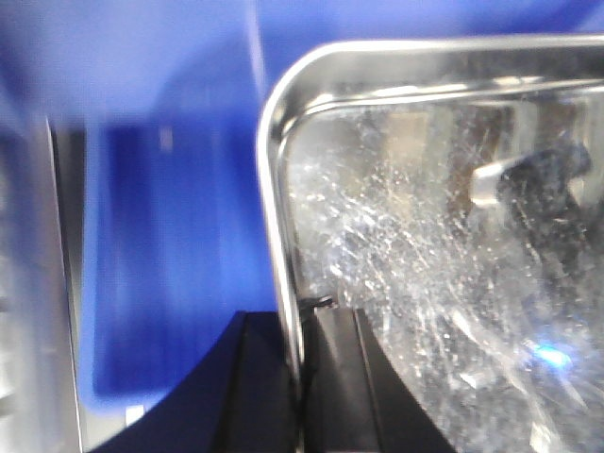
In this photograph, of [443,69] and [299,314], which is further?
[443,69]

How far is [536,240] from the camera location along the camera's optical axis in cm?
15.7

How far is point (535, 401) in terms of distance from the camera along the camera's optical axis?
0.14m

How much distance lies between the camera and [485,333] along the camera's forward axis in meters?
0.14

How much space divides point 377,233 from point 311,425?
0.08 meters

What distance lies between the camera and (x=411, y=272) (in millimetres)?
141

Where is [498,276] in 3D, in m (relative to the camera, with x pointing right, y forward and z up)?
(0.065, 0.148, -0.022)

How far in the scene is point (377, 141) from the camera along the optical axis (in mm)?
147

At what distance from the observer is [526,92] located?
161 mm

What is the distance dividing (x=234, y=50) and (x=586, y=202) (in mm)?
151

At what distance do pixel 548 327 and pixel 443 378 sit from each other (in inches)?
1.62

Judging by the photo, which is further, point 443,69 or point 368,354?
point 443,69

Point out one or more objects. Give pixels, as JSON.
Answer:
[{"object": "shallow mirror-shiny rectangular steel tray", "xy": [425, 284]}]

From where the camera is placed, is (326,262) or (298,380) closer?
(298,380)

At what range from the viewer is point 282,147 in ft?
0.47

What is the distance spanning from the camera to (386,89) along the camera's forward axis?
144 mm

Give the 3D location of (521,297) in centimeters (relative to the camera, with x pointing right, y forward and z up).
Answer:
(7.2, 14.8, -2.9)

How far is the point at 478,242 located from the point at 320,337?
0.260 ft
